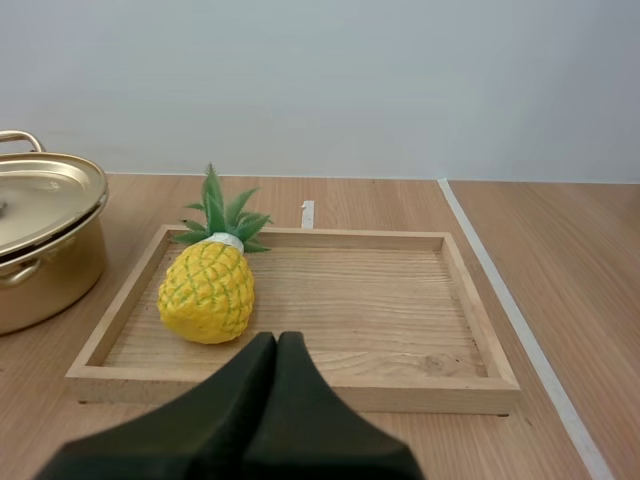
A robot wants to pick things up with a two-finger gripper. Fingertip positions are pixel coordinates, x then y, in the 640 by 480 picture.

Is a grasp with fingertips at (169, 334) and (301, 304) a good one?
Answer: No

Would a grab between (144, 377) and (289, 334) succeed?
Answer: No

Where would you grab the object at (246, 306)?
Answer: [[143, 314], [270, 285]]

